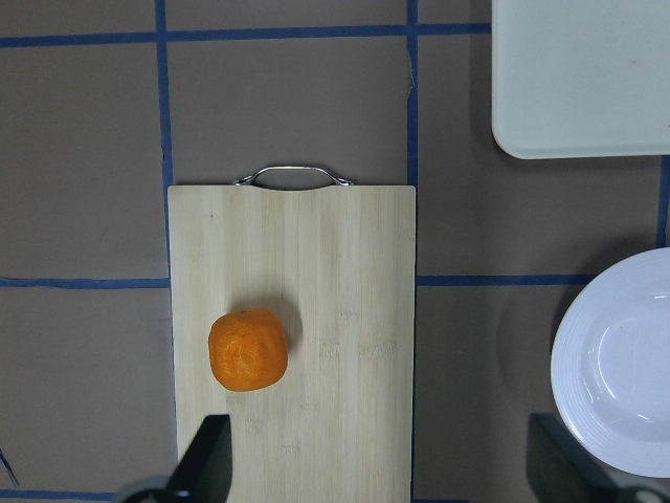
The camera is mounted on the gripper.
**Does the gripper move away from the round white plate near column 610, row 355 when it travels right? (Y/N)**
N

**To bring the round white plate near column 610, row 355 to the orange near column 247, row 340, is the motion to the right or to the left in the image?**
left

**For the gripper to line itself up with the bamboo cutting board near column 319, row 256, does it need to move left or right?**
left

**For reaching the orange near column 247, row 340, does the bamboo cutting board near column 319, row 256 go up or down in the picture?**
down

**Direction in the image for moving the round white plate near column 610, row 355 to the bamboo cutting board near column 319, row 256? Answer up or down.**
up

